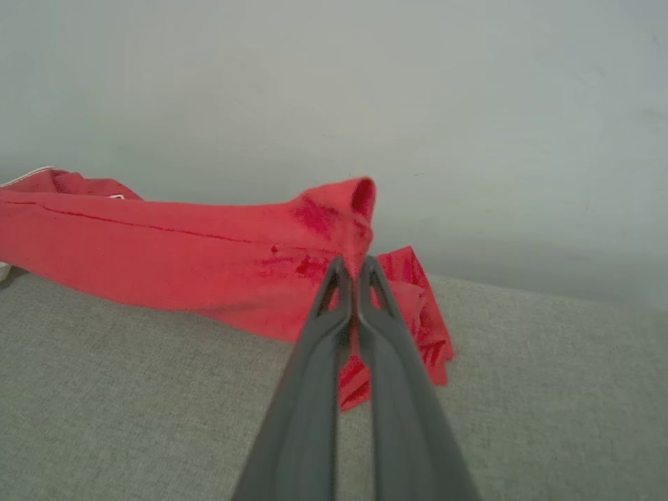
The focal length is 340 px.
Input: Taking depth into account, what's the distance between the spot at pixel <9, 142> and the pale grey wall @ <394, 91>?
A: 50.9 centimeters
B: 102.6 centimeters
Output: A: 50.9 centimeters
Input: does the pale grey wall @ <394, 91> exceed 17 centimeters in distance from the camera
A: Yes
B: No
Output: A: Yes
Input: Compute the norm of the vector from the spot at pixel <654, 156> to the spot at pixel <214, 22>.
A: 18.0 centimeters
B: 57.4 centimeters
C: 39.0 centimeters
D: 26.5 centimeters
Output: C: 39.0 centimeters
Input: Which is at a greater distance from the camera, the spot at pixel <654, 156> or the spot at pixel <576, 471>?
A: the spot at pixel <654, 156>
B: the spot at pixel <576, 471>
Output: A: the spot at pixel <654, 156>
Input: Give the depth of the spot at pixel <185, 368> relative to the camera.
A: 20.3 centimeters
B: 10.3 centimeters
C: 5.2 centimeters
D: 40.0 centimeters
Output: A: 20.3 centimeters
